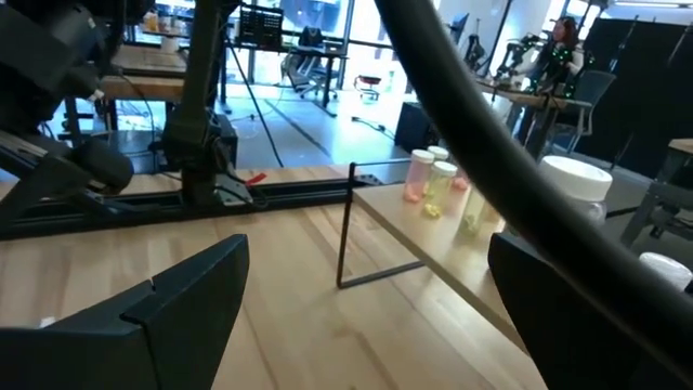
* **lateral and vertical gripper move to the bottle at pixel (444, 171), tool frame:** 9.9 centimetres right, 6.0 centimetres down
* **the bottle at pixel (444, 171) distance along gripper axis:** 27.4 centimetres
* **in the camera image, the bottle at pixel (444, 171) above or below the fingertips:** above
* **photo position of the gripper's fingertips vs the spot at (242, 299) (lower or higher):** higher
